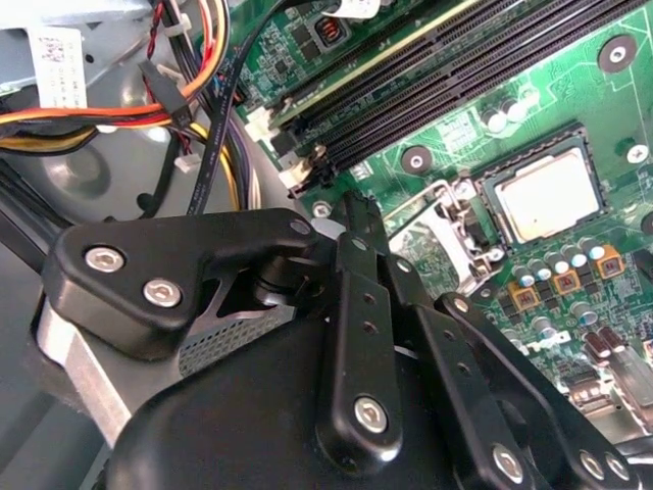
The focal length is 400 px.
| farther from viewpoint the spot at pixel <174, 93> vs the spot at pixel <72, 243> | the spot at pixel <174, 93> |
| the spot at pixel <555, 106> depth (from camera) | 0.147 m |
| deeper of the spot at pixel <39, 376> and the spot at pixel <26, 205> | the spot at pixel <26, 205> |
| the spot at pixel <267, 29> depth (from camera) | 0.139 m |
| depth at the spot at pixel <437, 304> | 0.120 m |
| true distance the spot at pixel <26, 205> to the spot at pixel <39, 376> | 0.138 m |
